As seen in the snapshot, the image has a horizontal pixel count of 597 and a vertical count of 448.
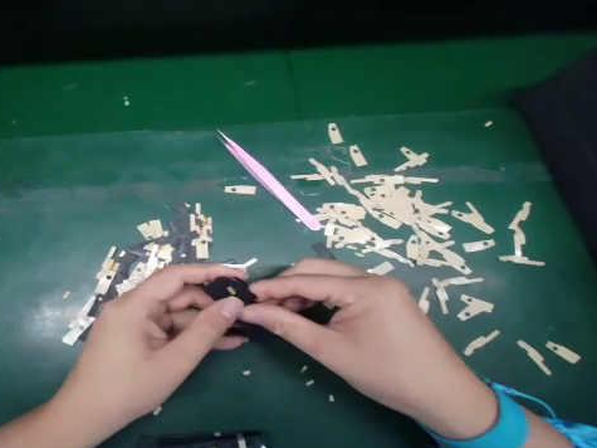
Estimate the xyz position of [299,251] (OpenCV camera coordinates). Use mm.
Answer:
(-2, 29, 325)

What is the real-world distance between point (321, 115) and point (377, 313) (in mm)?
239

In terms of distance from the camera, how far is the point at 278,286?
0.246 meters

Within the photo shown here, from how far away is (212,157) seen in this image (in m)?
0.333

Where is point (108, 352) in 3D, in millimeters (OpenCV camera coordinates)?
(-102, 93, 198)

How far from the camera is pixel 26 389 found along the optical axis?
24.0cm

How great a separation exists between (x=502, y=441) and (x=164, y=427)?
195 millimetres

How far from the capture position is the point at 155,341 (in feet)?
0.705

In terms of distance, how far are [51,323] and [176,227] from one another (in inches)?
5.28

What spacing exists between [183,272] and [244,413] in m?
0.147

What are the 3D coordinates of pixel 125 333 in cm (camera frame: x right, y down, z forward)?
(-9.4, 8.0, 20.2)

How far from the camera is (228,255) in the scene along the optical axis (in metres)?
0.309

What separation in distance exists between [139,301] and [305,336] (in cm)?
9.8

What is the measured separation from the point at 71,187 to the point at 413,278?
0.286 metres

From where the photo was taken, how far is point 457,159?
0.386 meters

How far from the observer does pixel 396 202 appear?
0.357m

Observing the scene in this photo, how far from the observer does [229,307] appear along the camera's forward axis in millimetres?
240

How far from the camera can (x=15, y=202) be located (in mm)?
284
